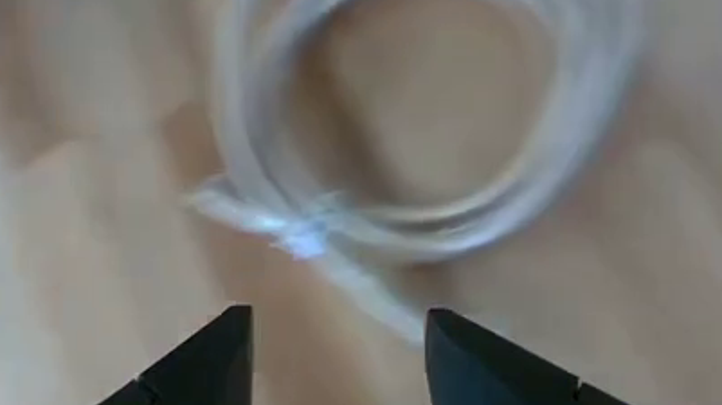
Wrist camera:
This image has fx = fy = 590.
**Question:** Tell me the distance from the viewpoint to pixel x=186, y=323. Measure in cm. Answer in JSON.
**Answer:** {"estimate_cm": 24.7}

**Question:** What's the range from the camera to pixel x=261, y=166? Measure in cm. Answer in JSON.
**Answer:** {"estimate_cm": 26.0}

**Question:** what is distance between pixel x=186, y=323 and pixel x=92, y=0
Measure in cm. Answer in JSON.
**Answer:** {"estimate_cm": 18.7}

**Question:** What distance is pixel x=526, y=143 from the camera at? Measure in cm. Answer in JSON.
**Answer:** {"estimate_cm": 23.8}

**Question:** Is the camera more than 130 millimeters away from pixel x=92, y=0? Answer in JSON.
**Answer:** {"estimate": true}

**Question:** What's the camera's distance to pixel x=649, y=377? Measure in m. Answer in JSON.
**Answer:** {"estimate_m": 0.206}

